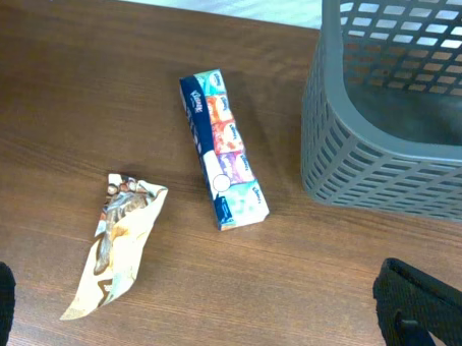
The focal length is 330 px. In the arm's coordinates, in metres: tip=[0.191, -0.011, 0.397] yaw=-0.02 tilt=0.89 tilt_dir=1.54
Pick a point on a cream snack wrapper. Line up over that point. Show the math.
Cream snack wrapper: at (135, 197)
Where the gripper would land: (203, 309)
Error right in the picture ≈ -0.102 m
Error up in the picture ≈ 0.147 m
Picture right, in the arm's axes = (cos(yaw), sin(yaw)) = (cos(-0.02), sin(-0.02)) = (1.000, -0.020)
Picture up, in the arm's axes = (-sin(yaw), cos(yaw)) = (0.020, 1.000)
Move = error right · picture right + error up · picture up = -0.102 · (1.000, -0.020) + 0.147 · (0.020, 1.000) = (-0.099, 0.149) m
Goal = tip + move = (0.191, -0.011) + (-0.099, 0.149) = (0.092, 0.138) m
Length of the move = √((-0.099)² + 0.149²) = 0.179 m
Lined up before moving (within 0.02 m)? 0.179 ≥ 0.02, so no
